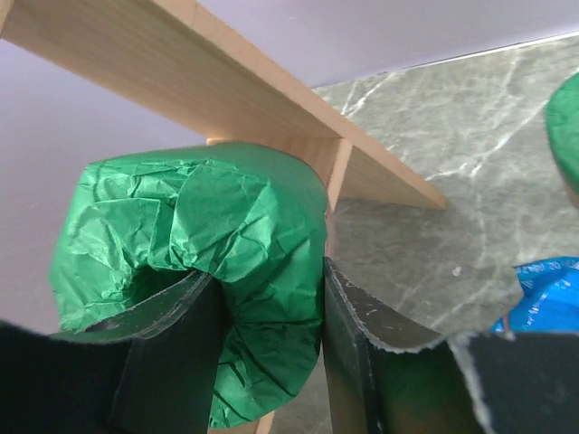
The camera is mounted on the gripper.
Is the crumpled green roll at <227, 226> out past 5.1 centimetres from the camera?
Yes.
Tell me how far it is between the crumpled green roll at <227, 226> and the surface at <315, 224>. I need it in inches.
About 1.2 inches.
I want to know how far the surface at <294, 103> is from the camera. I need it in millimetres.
About 232 millimetres.
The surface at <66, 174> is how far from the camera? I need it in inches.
About 17.0 inches.
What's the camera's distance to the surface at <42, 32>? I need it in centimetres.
About 23.2 centimetres.
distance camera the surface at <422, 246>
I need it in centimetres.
About 42.8 centimetres.
